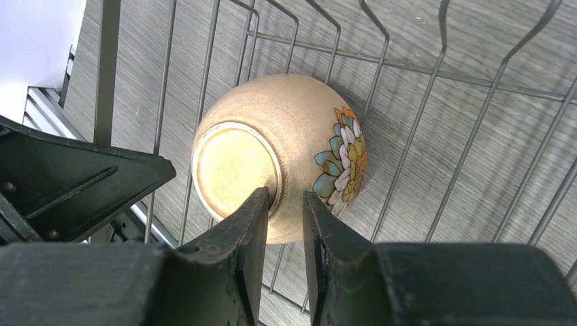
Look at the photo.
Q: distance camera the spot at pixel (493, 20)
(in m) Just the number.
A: 0.164
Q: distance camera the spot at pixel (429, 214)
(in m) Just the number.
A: 0.197
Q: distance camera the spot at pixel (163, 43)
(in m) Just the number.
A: 0.285
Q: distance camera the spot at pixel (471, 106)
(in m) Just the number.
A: 0.176
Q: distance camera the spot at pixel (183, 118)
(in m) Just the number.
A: 0.288
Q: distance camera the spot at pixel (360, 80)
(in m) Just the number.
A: 0.204
